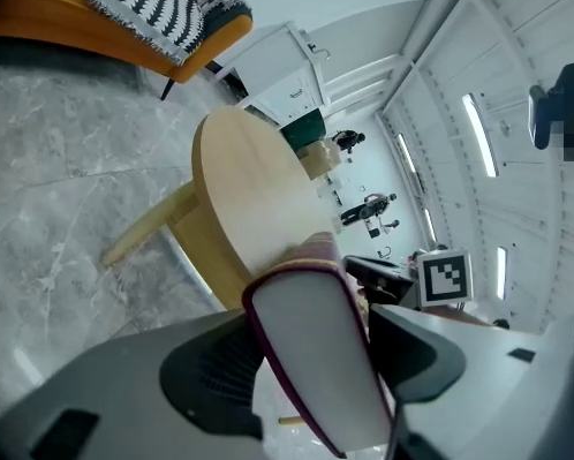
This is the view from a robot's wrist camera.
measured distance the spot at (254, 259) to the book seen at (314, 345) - 4 inches
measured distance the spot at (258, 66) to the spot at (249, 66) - 4 inches
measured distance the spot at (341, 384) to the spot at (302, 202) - 14 inches
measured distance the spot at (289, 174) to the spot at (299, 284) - 14 inches
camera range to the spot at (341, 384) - 3 inches
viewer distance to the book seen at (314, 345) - 3 inches
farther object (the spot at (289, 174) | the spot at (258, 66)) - The spot at (258, 66)
